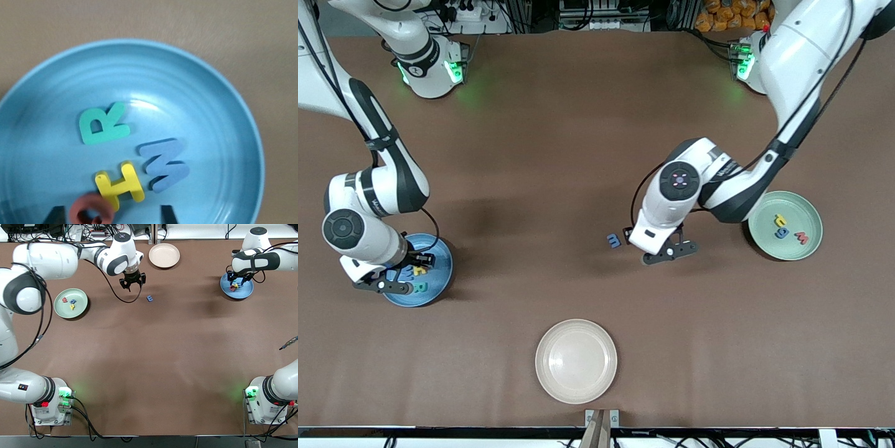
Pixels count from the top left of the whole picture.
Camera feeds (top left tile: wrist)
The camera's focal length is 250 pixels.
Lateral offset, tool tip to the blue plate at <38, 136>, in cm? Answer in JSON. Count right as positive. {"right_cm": -5}
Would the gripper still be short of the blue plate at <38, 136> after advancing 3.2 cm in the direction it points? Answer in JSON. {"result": false}
